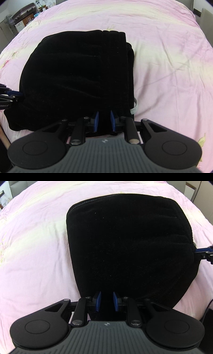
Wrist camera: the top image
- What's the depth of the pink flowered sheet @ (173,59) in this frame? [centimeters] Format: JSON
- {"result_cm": 24.9}
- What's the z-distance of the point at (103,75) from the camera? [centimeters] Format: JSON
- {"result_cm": 16.0}
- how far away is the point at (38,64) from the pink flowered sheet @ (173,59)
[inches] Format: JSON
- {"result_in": 14.5}
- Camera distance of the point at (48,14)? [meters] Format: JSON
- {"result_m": 0.669}
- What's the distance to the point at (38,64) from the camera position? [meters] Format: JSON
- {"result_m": 0.174}
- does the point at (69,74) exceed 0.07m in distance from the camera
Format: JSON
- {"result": true}
